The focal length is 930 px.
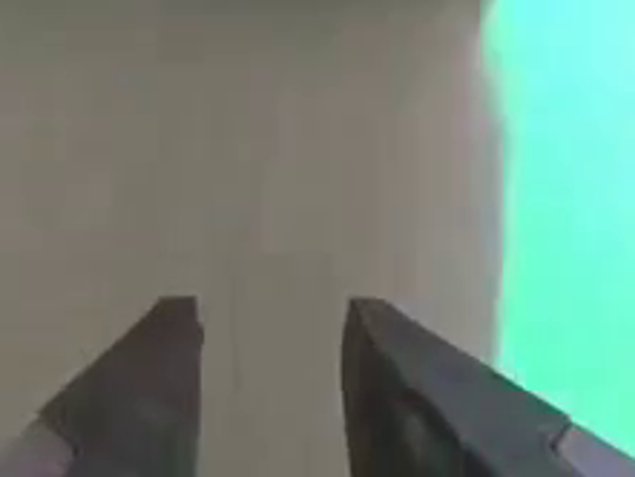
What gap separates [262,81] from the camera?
220mm

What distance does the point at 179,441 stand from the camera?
7.6 cm

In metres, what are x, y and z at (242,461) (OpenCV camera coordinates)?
(-0.017, 0.047, 0.202)

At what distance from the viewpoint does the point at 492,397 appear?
0.081 m

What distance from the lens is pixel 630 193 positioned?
236 millimetres

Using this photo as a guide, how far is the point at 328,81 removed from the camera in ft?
0.733

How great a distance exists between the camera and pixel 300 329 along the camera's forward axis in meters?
0.210

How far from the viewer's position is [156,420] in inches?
2.88

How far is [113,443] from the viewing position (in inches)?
2.70

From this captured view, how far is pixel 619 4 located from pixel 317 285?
0.355 ft

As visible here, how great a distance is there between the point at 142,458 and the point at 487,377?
3.3 cm

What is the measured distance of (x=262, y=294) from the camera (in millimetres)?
210

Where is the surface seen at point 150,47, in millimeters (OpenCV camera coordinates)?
(-40, -45, 215)

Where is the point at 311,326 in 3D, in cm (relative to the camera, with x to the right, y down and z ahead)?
(-0.2, 1.9, 21.1)
